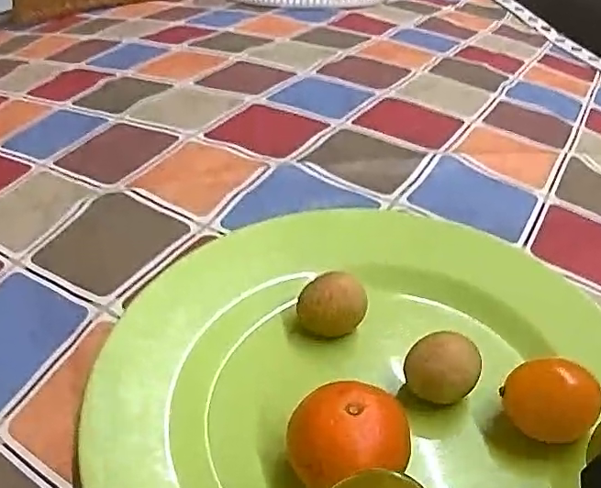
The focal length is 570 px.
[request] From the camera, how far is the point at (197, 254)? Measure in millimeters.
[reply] 247
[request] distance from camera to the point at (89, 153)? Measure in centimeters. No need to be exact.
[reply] 37
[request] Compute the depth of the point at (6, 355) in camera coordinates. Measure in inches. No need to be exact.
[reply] 9
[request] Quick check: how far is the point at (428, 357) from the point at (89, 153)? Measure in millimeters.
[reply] 281
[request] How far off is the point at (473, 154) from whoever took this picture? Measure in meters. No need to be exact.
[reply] 0.38
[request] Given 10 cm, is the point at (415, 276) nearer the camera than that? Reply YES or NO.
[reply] NO.
